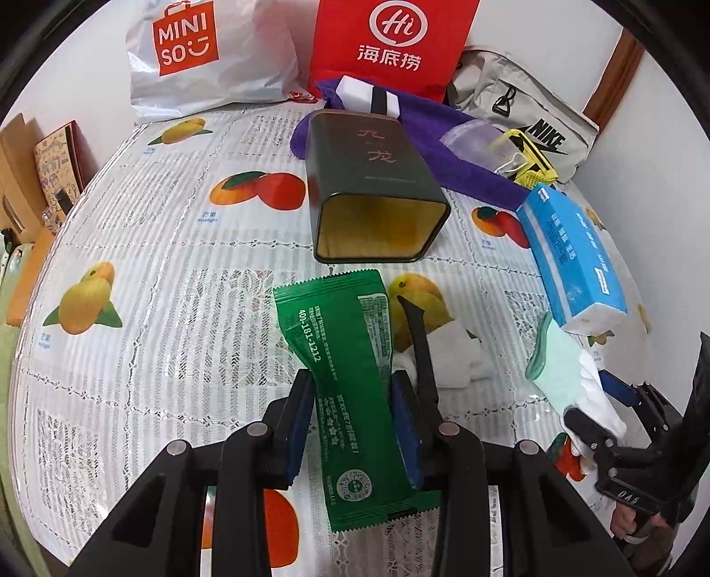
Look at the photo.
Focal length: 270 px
Which is closer to where the photo was taken from, the surface at (463,353) or the surface at (467,266)?
Answer: the surface at (463,353)
Which is closer to where the photo was taken from, the surface at (238,298) or the surface at (453,211)?
Answer: the surface at (238,298)
Which is closer to where the photo was taken from, the surface at (298,354) or the surface at (459,239)?
Answer: the surface at (298,354)
How much is the distance from the surface at (459,239) to the surface at (453,211) (mm)?
Answer: 39 millimetres
At what distance from the camera does the surface at (532,325) appear (mm)?
Answer: 196 millimetres
Measure how far the surface at (532,325) and the surface at (463,353) are from each other. Answer in mm.
Answer: 88 millimetres
